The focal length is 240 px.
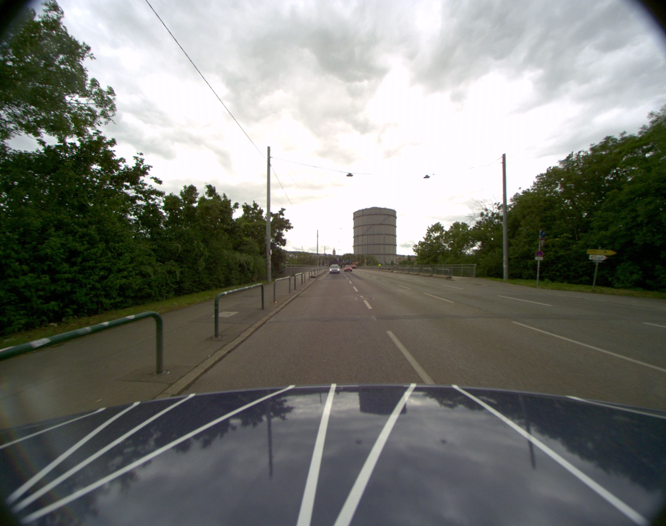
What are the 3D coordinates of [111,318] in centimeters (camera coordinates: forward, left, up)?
(688, 644, -161)

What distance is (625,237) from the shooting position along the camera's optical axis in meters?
15.3

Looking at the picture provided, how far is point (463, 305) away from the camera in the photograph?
9.31 meters

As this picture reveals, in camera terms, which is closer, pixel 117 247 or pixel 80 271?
pixel 80 271

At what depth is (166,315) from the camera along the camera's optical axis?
7.11m

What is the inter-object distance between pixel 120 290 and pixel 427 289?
14651mm

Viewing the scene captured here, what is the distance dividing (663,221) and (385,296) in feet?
53.1

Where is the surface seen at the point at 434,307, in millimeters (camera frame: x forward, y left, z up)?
(8570, -3713, -1629)

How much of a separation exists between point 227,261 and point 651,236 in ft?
83.0

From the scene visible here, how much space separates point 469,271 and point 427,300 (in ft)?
57.3

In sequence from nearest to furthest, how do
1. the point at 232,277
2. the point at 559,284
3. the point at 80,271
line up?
the point at 80,271 → the point at 232,277 → the point at 559,284

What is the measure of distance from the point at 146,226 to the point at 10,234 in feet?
14.8

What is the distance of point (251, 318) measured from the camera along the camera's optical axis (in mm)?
7003

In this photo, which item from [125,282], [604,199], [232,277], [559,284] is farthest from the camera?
[604,199]

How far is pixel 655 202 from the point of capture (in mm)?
13662

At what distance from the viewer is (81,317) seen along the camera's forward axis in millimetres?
6350

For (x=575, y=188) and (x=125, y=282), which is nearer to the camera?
(x=125, y=282)

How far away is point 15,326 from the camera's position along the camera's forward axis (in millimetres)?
4747

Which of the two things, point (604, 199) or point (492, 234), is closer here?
point (604, 199)

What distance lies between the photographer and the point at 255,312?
7.71 metres

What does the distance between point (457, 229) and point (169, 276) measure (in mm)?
37178

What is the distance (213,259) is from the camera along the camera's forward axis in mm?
11989

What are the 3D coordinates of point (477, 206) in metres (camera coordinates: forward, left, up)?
(26.14, -16.12, 6.25)
